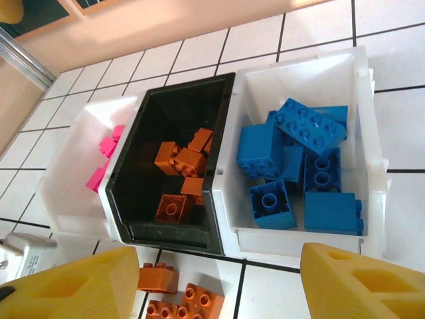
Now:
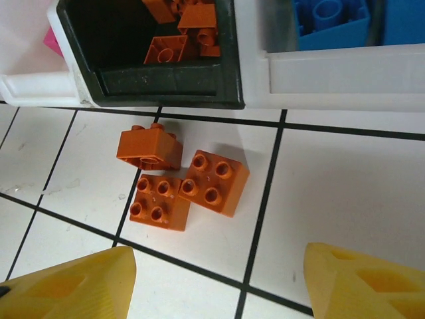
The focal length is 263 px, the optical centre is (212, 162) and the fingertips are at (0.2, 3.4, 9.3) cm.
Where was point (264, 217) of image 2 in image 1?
out of view
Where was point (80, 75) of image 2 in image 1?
[115, 225]
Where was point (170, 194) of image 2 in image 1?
[170, 317]
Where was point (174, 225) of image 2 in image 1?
out of view
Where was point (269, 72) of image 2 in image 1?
[238, 238]
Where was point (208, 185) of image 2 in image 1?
[195, 312]
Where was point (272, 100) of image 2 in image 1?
[242, 255]
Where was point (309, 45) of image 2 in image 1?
[260, 222]
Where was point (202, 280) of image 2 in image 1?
out of view
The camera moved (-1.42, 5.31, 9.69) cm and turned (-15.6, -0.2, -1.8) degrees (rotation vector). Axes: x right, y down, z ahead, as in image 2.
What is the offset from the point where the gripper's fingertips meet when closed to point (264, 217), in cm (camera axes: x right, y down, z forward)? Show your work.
Same point in image 1: out of view, so can't triangulate
Depth by eye ≈ 15.5 cm
Right of the camera = (x - centre x) * depth / focal length = (264 - 212) * 15.5 / 263 = 3.1 cm
Down from the camera = (y - centre y) * depth / focal length = (217 - 162) * 15.5 / 263 = 3.2 cm
From the fingertips = (right, down, depth) - fingertips = (3.1, 3.2, 15.5) - (0.2, 3.4, 9.3) = (2.9, -0.2, 6.2) cm
Between the fingers? no
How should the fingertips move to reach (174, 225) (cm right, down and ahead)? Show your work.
Same point in image 1: out of view, so can't triangulate
Depth by eye ≈ 16.2 cm
Right of the camera = (x - centre x) * depth / focal length = (174 - 212) * 16.2 / 263 = -2.3 cm
Down from the camera = (y - centre y) * depth / focal length = (225 - 162) * 16.2 / 263 = 3.9 cm
From the fingertips = (right, down, depth) - fingertips = (-2.3, 3.9, 16.2) - (0.2, 3.4, 9.3) = (-2.5, 0.5, 6.9) cm
Between the fingers? no
